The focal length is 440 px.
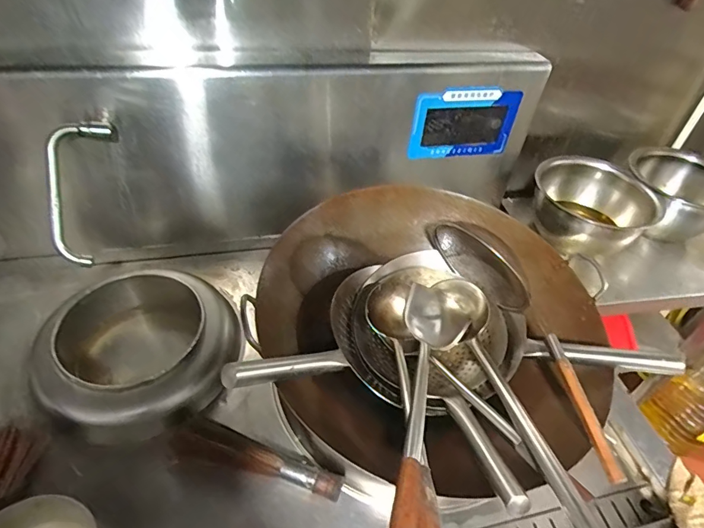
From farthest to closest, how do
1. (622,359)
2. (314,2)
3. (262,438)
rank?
(314,2), (262,438), (622,359)

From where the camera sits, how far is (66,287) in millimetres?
1019

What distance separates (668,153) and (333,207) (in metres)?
0.972

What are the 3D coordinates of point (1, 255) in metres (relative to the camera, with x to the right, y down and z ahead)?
(-0.780, -0.018, 0.982)

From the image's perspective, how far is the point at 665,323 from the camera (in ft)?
4.586

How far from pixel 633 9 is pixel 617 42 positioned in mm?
69

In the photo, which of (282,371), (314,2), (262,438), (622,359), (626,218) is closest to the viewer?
(282,371)

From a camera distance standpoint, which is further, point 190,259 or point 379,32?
point 190,259

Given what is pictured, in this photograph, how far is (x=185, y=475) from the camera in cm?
71.8

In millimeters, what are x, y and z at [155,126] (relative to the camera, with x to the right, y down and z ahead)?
(-375, -263, 845)

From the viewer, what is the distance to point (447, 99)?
0.957m

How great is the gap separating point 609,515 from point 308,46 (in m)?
1.092

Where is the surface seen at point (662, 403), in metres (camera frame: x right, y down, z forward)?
(1.166, 0.526, 1.661)

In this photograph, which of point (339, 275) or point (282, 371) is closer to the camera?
point (282, 371)

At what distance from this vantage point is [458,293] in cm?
86.7

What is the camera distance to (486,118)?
102.7 cm

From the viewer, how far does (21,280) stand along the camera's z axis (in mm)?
1019

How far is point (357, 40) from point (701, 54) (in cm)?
98.4

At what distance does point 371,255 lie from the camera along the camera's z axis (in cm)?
94.8

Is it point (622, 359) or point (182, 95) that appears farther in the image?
point (182, 95)

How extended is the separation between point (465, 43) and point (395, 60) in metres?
0.164

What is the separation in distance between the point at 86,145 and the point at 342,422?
2.357 feet

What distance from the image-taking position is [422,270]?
3.024 ft
